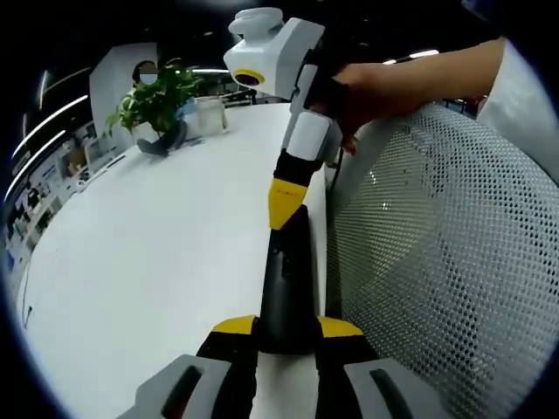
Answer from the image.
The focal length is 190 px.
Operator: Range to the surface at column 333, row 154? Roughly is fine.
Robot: 5 in
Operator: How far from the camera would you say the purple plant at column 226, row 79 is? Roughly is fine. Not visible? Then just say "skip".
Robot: skip
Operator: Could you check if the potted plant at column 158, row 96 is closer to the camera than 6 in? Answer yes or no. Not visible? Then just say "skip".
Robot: no
